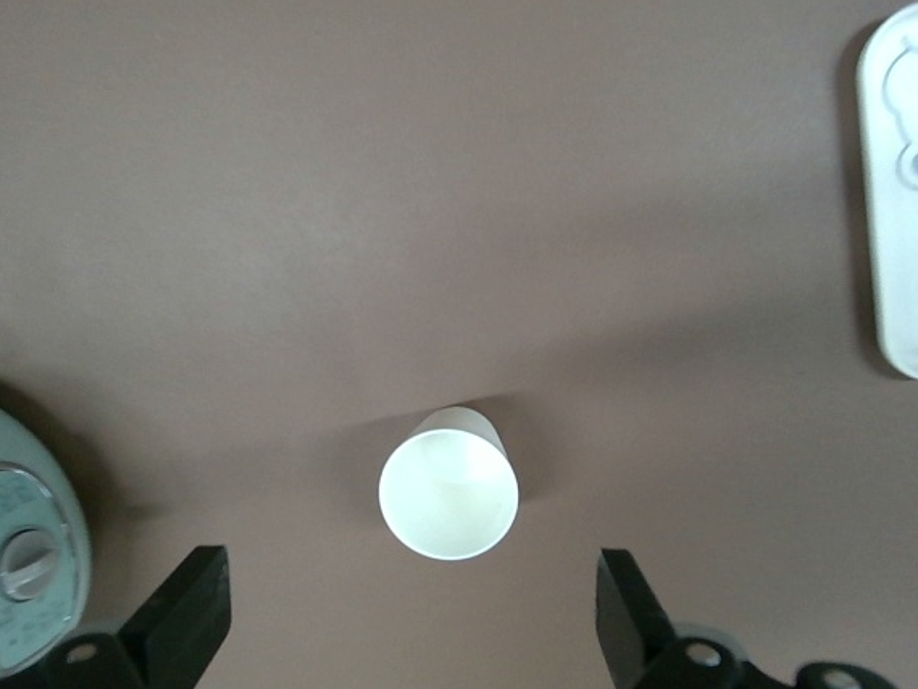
Within the camera frame, is the rice cooker at 4,555 situated up or down from the cream tray at 915,192?
Down
Tell me whether the rice cooker at 4,555 is left or right of the cream tray at 915,192 in the image.
Left
